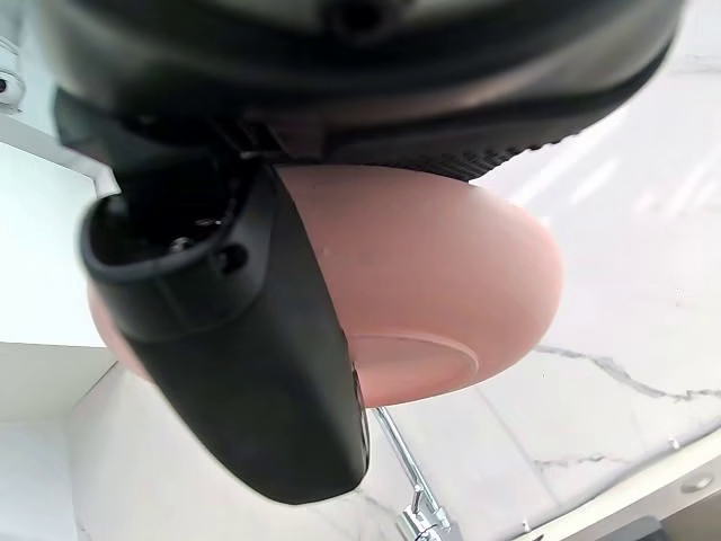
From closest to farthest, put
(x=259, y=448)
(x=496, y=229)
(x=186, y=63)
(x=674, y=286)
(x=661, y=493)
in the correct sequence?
(x=186, y=63) < (x=259, y=448) < (x=496, y=229) < (x=661, y=493) < (x=674, y=286)

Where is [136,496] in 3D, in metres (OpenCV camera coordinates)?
(-0.575, 0.550, 0.848)

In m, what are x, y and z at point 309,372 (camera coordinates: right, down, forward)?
(-0.011, 0.018, 0.063)

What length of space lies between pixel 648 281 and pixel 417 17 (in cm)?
56.2

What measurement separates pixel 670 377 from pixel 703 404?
0.043 meters

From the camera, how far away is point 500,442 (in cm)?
50.0

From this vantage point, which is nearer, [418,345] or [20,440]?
[418,345]

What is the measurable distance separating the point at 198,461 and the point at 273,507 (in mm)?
230

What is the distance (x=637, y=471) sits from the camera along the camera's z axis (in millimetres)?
421

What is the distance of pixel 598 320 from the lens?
0.473 metres

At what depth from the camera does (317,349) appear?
6.5 cm

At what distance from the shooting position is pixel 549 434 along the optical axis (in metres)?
0.474

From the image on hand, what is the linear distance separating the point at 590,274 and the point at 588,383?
0.154 m

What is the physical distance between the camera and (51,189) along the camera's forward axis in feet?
3.222

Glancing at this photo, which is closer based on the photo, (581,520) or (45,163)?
(581,520)

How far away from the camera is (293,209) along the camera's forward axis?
6.5 centimetres

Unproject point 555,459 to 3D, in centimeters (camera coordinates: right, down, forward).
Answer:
(26.1, 24.9, 46.3)

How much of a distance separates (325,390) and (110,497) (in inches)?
47.42

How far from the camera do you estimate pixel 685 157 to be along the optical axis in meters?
0.461

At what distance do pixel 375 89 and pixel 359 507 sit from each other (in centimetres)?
67.7

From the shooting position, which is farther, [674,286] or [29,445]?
[29,445]

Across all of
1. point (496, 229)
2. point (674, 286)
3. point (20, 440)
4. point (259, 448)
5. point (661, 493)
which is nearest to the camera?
point (259, 448)

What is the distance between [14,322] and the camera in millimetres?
771
